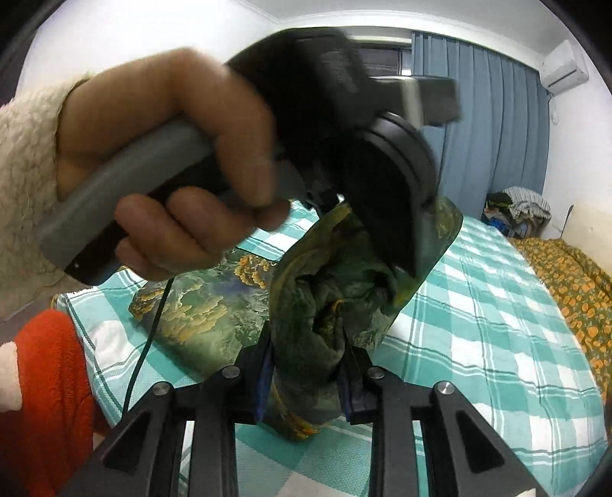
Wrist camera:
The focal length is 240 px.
Query: What's the distance to the spot at pixel (490,199) from the camera position?
Result: 64.4 in
Query: What's the distance to the spot at pixel (137,207) from the camera position?
Result: 2.5 in
Query: What's the distance to the spot at pixel (220,294) from the camera position?
Result: 14.3 in
